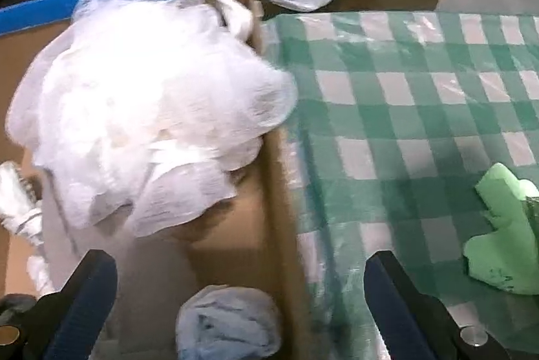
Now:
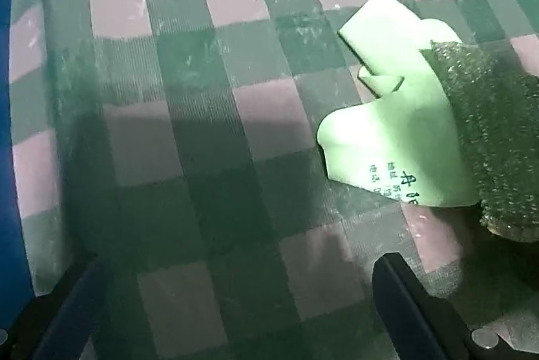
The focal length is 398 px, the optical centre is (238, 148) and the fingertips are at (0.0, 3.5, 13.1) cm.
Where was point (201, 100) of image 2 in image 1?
[405, 224]
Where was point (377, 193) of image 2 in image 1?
[492, 286]
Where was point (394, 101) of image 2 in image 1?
[504, 232]
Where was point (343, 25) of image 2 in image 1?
[477, 183]
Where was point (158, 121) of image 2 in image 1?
[384, 235]
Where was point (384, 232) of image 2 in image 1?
[495, 308]
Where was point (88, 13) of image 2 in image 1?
[339, 158]
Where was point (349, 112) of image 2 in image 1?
[480, 238]
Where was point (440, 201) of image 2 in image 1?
[525, 290]
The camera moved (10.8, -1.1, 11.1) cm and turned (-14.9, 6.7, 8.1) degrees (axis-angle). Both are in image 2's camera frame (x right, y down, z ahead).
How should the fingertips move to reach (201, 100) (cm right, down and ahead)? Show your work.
Match in image 1: (405, 224)
Lens distortion: too large to triangulate
Depth by eye ≈ 17.5 cm
Right of the camera = (x − centre x) × depth ÷ focal length = (201 − 238) × 17.5 ÷ 398 = -1.6 cm
Down from the camera = (y − centre y) × depth ÷ focal length = (100 − 148) × 17.5 ÷ 398 = -2.1 cm
From the fingertips = (right, down, depth) − fingertips = (-1.6, -2.1, 17.5) − (0.0, 3.5, 13.1) = (-1.6, -5.6, 4.4) cm
Would the fingertips close on that exact spot? no
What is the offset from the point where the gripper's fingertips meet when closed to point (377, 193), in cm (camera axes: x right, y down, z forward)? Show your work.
Match in image 1: (492, 286)
Lens distortion: too large to triangulate
Depth by eye ≈ 16.8 cm
Right of the camera ≈ 6.1 cm
Down from the camera ≈ 2.0 cm
From the fingertips = (right, down, depth) − fingertips = (6.1, 2.0, 16.8) − (0.0, 3.5, 13.1) = (6.1, -1.5, 3.7) cm
Would the fingertips close on that exact spot? no
